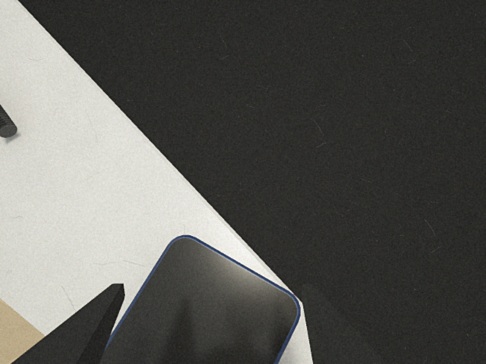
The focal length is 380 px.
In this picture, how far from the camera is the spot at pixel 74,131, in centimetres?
Approximately 21.7 cm
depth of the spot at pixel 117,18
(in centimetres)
Approximately 103.7 cm
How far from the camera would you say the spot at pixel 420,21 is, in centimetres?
Approximately 102.5 cm
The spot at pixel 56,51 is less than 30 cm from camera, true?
Yes
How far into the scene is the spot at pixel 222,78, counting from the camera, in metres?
Approximately 0.974 m
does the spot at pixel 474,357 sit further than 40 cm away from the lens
Yes
